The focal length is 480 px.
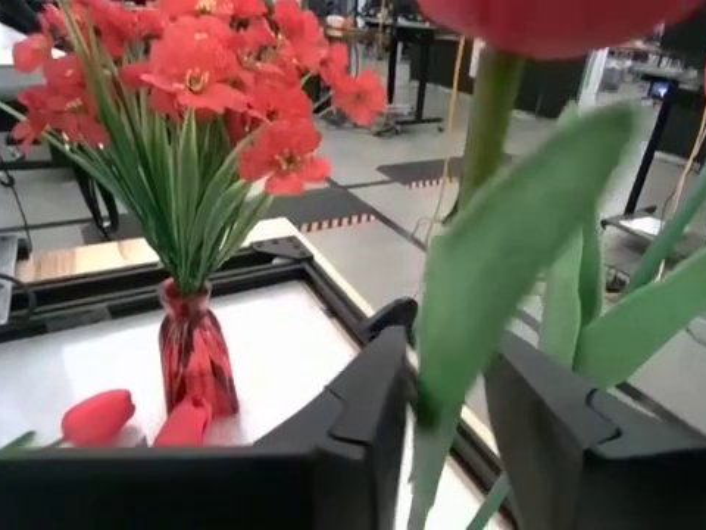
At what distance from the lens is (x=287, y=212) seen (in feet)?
9.439

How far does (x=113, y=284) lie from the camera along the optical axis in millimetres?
529

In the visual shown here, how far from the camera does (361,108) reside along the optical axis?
351 millimetres

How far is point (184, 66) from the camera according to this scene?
7.75 inches

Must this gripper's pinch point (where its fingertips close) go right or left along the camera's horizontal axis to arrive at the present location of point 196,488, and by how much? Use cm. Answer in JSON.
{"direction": "left", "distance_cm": 3.3}

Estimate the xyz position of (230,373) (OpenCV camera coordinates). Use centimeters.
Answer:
(-9.9, 8.8, 39.7)

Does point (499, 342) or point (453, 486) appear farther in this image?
point (453, 486)

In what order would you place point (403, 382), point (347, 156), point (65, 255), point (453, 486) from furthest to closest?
1. point (347, 156)
2. point (65, 255)
3. point (453, 486)
4. point (403, 382)

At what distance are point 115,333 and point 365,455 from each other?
0.477 metres

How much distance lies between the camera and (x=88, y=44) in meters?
0.284

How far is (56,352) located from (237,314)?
160 millimetres

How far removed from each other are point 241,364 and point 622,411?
1.356 ft

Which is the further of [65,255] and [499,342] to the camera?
[65,255]

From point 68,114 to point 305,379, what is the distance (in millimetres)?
267

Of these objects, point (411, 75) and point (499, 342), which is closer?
point (499, 342)

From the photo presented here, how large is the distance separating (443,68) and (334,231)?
3.007 m

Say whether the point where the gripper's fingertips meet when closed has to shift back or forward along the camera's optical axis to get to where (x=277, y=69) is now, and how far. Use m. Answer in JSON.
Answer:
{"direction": "forward", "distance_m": 0.139}

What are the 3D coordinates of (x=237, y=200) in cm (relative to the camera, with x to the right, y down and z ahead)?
(-7.1, -4.0, 30.4)

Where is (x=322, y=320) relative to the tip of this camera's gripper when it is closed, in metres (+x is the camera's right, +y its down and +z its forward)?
(-0.052, 0.039, 0.402)

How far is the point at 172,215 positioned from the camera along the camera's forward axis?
323 millimetres

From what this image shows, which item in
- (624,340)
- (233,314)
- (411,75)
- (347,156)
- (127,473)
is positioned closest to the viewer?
(127,473)

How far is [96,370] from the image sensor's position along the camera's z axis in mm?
430

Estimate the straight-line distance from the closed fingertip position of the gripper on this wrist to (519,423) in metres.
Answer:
0.030

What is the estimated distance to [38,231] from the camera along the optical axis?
8.157ft

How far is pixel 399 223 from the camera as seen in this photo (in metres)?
2.817

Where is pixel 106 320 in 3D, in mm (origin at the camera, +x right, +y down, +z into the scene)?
(-240, 54, 489)

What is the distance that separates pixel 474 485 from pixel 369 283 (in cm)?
186.4
